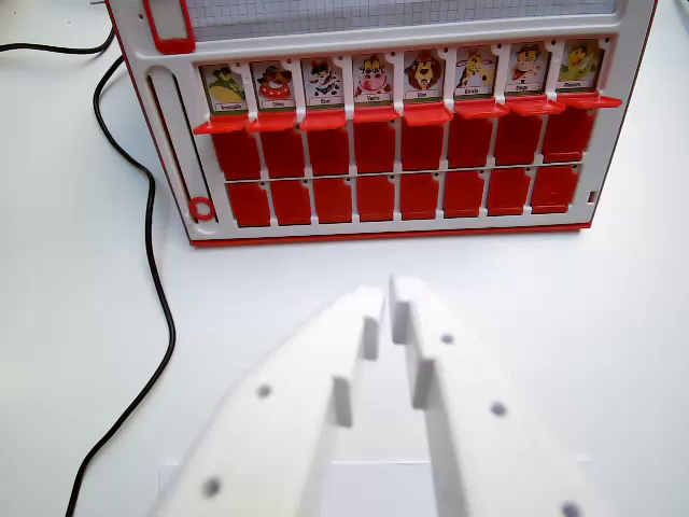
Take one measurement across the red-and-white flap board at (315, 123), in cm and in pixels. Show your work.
Real size ~ 30.8 cm
Endpoints: (146, 123), (622, 123)
Size in the image = 622 - 146 = 476 px
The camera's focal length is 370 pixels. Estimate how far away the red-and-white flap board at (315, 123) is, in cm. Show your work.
Depth = focal length * real size / size in the image = 370 * 30.8 / 476 = 23.9 cm
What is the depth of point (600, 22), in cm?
21.1
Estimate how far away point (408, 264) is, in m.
0.289
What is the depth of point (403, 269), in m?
0.288
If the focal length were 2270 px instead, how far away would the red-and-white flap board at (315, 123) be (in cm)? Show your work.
Depth = focal length * real size / size in the image = 2270 * 30.8 / 476 = 146.9 cm
